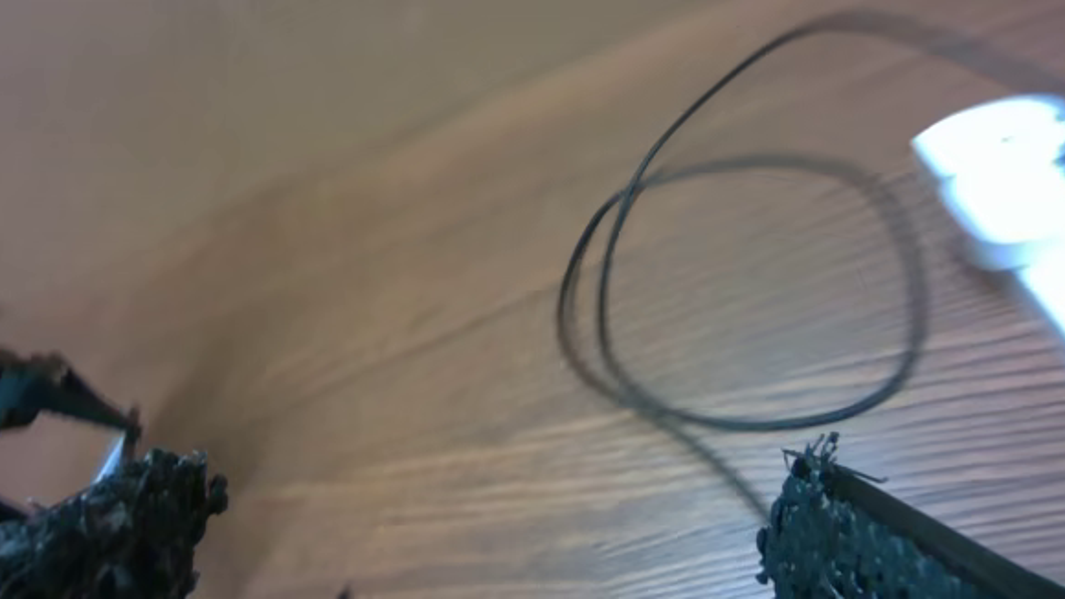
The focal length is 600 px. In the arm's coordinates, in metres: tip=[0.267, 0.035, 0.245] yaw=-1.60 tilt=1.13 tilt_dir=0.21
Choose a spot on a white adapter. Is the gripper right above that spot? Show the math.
White adapter: at (988, 146)
Going straight down, the gripper lands: below the picture
Error right in the picture ≈ 0.189 m
Error up in the picture ≈ 0.226 m
Picture right, in the arm's axes = (cos(yaw), sin(yaw)) = (cos(-1.60), sin(-1.60)) = (-0.029, -1.000)
Picture up, in the arm's axes = (-sin(yaw), cos(yaw)) = (1.000, -0.029)
Move = error right * picture right + error up * picture up = 0.189 * (-0.029, -1.000) + 0.226 * (1.000, -0.029) = (0.221, -0.196) m
Target = tip + move = (0.267, 0.035) + (0.221, -0.196) = (0.488, -0.161) m
Length of the move = sqrt(0.221^2 + (-0.196)^2) = 0.295 m
Lined up (within 0.02 m)? 0.295 >= 0.02, so no
